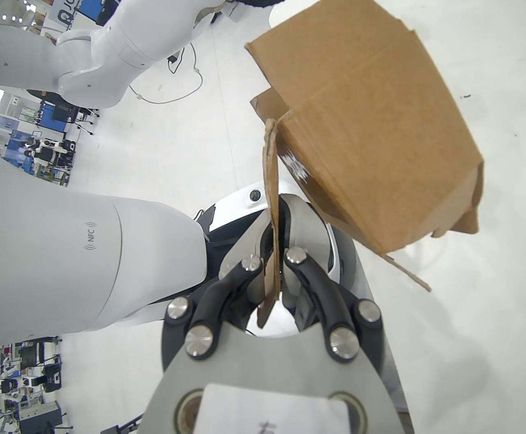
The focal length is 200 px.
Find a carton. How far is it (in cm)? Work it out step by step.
Position in the image: (370, 130)
Edges: (296, 15), (409, 243)
Size in pixels = √((409 - 296)² + (243 - 15)²) = 254 px
True size ≈ 10.8 cm
Distance from the camera = focal length · true size / size in pixels = 200 · 10.8 / 254 = 8.5 cm
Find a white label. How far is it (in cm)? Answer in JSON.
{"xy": [232, 410], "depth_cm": 4.4}
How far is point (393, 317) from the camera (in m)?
0.263
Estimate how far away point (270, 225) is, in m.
0.108
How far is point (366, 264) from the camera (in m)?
0.290
